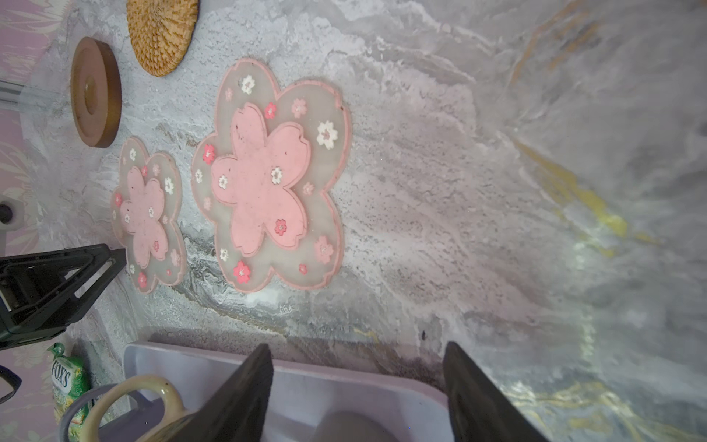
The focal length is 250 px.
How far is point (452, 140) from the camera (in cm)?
11.3
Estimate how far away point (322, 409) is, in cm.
16.0
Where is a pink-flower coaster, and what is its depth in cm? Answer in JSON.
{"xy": [268, 164], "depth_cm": 16.7}
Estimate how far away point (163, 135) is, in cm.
23.2
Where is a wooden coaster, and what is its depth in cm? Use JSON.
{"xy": [97, 98], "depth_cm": 27.7}
